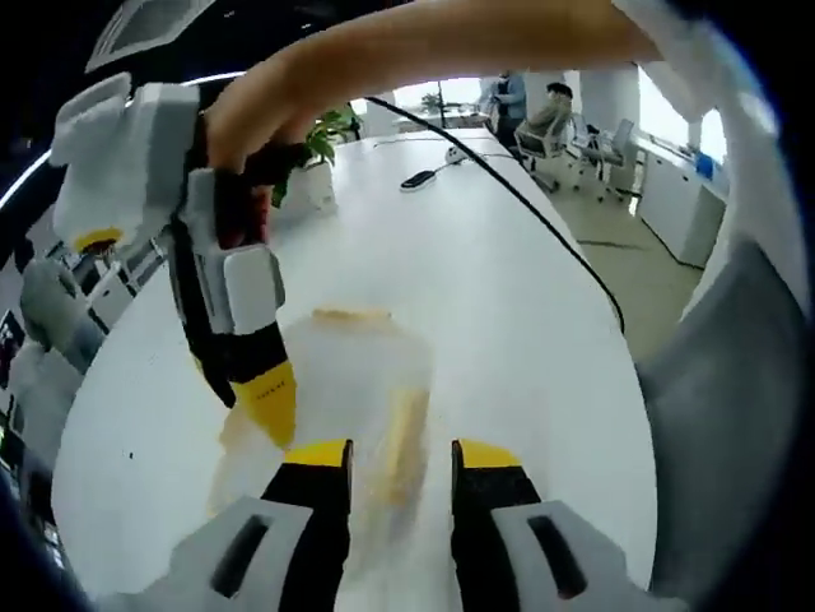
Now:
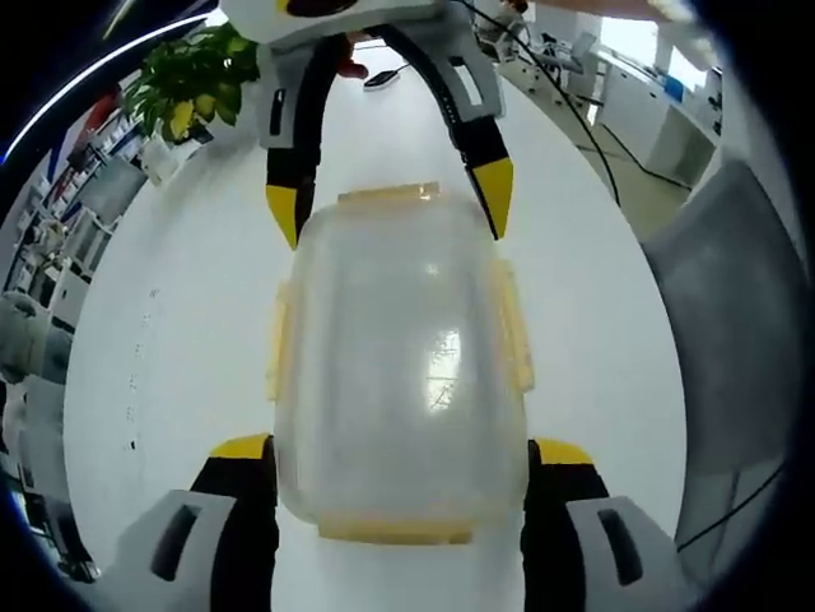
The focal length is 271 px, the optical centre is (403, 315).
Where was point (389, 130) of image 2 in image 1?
[406, 240]
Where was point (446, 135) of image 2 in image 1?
[456, 250]
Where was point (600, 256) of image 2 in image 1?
[581, 384]
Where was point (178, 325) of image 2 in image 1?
[195, 378]
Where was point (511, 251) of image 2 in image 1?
[482, 379]
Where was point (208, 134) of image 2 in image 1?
hidden
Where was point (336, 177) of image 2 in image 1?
[349, 284]
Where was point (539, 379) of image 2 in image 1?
hidden
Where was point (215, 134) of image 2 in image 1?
hidden
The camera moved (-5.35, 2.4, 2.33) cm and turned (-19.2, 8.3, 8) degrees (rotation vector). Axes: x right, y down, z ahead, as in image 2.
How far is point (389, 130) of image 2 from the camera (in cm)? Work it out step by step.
In image 1: (406, 240)
Lens distortion: too large to triangulate
Estimated depth ≈ 31.3 cm
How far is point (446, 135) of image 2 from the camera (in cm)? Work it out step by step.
In image 1: (456, 250)
Lens distortion: too large to triangulate
Estimated depth ≈ 29.1 cm
